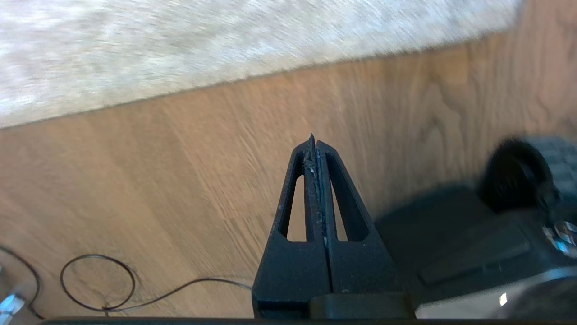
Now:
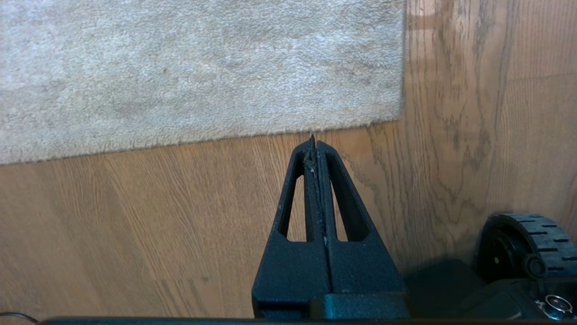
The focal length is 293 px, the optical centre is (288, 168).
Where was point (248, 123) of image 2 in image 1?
[329, 48]
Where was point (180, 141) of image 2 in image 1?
[248, 75]
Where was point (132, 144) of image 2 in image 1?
[193, 84]
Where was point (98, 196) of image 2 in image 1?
[159, 143]
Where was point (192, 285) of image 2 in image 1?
[261, 221]
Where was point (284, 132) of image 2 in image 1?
[372, 56]
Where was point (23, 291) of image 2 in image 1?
[98, 236]
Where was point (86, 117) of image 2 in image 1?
[138, 56]
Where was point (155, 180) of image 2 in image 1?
[220, 122]
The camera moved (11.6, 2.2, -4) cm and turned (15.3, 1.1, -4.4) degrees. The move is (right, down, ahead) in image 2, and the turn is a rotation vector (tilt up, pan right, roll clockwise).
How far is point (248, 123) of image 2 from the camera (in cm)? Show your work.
Match in image 1: (329, 48)
Lens distortion: small
Corrected for the turn = (329, 48) rotated by (-15.3, -1.1, 4.4) degrees = (326, 135)
Shift in x = 326 − 248 = 78 px
Pixels from centre = 326 − 288 = 38 px
Depth = (focal length × move right − pixels from centre × move ahead) / shift = (293 × 11.6 − 38 × (-4)) / 78 = (3398.8 − (-152)) / 78 = 3550.8 / 78 = 45.5 cm
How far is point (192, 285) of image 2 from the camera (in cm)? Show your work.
Match in image 1: (261, 221)
Lens distortion: small
Corrected for the turn = (261, 221) rotated by (-15.3, -1.1, 4.4) degrees = (245, 305)
Shift in x = 245 − 192 = 53 px
Pixels from centre = 245 − 288 = -43 px
Depth = (focal length × move right − pixels from centre × move ahead) / shift = (293 × 11.6 − (-43) × (-4)) / 53 = (3398.8 − 172) / 53 = 3226.8 / 53 = 60.9 cm
